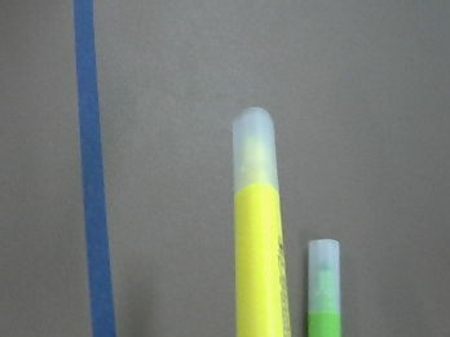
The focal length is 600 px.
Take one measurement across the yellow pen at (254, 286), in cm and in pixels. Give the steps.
True span: about 1.4 cm
Edges: (236, 287), (285, 286)
Apparent span = sqrt((285 - 236)^2 + (287 - 286)^2) = 49 px
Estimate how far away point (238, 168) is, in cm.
20.0
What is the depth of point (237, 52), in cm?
33.8
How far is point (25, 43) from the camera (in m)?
0.30
